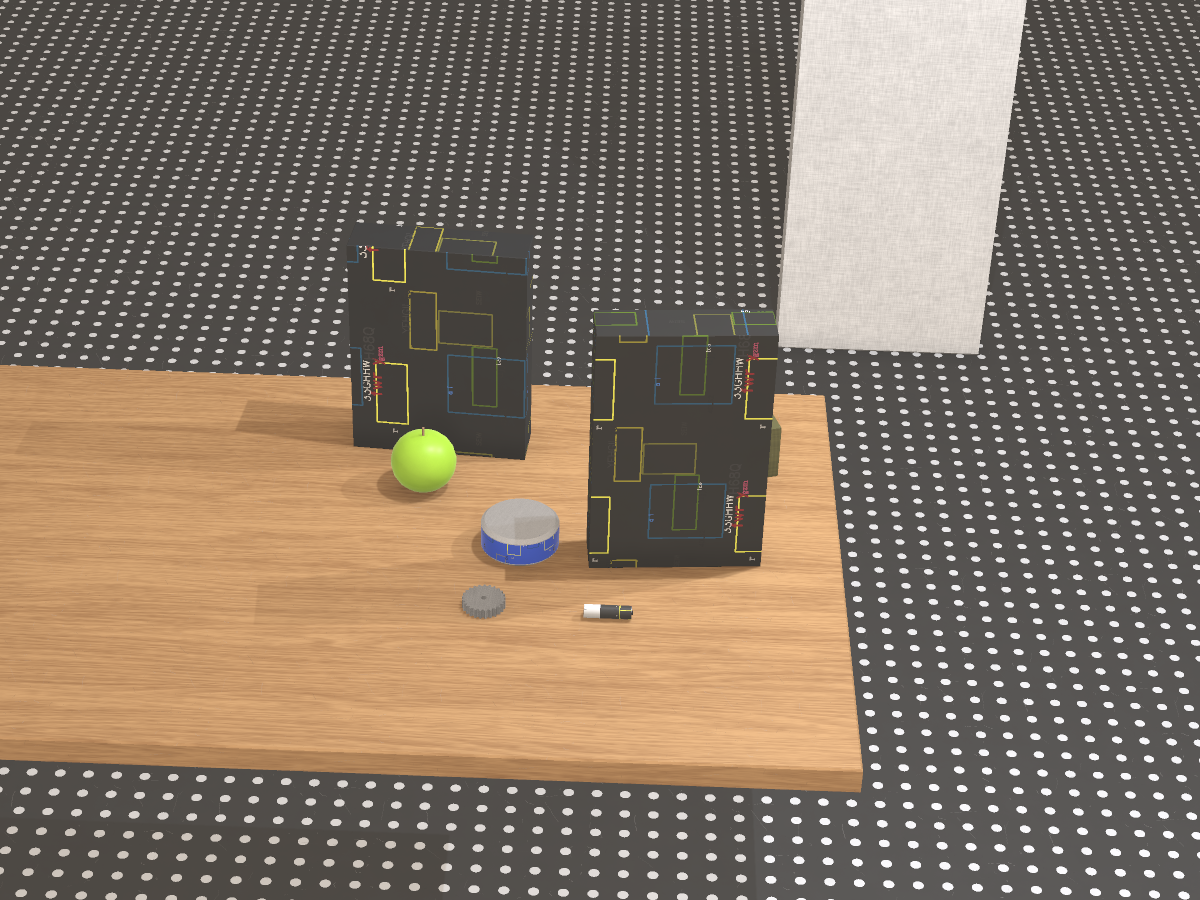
<question>Check if the surface at (370, 175) is closer to camera than the box at (680, 437). Write 1 for yes and 0 for no.</question>
<answer>0</answer>
<question>Could you estimate how far the gear at (483, 601) is from the camera? (in centimeters)</question>
<answer>245 centimetres</answer>
<question>What's the 3D distance the box at (680, 437) to the gear at (483, 601)? (in centimeters)</question>
<answer>27 centimetres</answer>
<question>What distance separates the can at (520, 532) from the battery at (607, 611)? (in centimeters)</question>
<answer>14 centimetres</answer>
<question>The can at (520, 532) is how far from the camera? (in centimeters)</question>
<answer>252 centimetres</answer>
<question>Estimate the real-world distance between the surface at (492, 441) and the surface at (370, 175). (in centimeters)</question>
<answer>231 centimetres</answer>
<question>How far is the battery at (607, 611) from where the picture was taken? (in centimeters)</question>
<answer>244 centimetres</answer>
<question>Could you estimate how much farther the surface at (939, 156) is from the camera than the surface at (716, 393)? (in centimeters)</question>
<answer>172 centimetres</answer>
